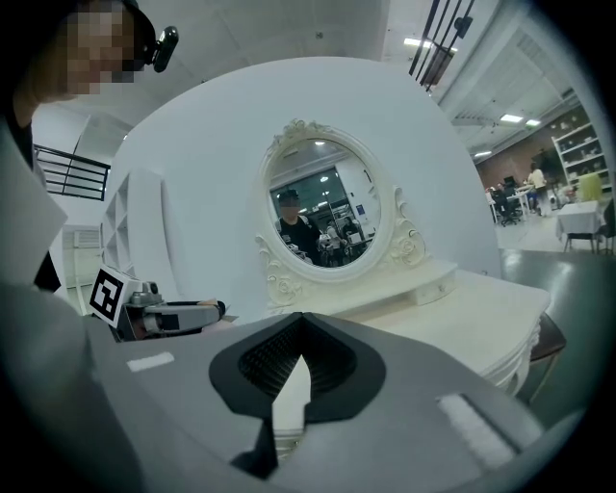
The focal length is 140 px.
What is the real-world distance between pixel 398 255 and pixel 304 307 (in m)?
0.414

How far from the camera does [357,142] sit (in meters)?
0.506

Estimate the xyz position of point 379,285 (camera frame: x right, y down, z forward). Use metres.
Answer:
(0.269, 0.154, 0.496)

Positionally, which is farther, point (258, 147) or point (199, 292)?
point (199, 292)

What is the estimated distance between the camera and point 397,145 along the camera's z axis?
0.494 m

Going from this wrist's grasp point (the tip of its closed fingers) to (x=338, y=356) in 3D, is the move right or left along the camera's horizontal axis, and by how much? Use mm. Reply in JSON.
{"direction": "right", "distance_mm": 22}

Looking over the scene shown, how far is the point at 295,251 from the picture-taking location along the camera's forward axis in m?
0.590

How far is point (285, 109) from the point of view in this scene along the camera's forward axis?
55.9cm

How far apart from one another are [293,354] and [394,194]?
59.0 centimetres

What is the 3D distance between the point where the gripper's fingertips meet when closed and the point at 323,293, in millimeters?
472

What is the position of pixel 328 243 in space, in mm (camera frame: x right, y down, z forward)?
(87, -4, 581)

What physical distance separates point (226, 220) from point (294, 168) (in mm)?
395

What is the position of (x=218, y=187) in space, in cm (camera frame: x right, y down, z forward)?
(-44.4, -28.6, 64.2)

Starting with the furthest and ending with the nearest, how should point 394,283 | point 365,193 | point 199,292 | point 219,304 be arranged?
1. point 199,292
2. point 365,193
3. point 394,283
4. point 219,304

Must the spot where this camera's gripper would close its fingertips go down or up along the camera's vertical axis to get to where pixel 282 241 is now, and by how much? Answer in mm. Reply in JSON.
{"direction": "up", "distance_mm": 65}

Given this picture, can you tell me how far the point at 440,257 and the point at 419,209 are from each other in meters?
0.219

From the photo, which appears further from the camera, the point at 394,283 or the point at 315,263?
the point at 315,263

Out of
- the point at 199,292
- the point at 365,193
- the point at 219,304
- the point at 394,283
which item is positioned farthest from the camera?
the point at 199,292

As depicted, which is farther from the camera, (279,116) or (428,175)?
(279,116)

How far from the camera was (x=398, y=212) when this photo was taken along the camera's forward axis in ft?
1.625

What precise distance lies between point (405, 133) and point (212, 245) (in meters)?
1.071

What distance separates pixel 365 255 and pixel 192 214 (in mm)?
896

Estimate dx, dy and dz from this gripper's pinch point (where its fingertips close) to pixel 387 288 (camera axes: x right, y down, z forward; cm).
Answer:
(27.9, 9.7, 33.9)

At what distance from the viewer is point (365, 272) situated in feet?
1.701

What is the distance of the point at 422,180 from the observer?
19.08 inches

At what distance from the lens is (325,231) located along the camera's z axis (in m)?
0.583

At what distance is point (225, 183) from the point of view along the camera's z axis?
633mm
